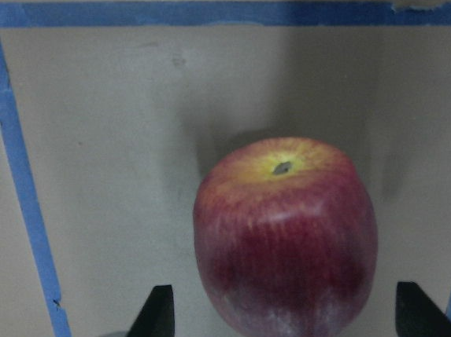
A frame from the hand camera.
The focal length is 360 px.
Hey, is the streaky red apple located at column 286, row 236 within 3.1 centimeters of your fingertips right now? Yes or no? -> No.
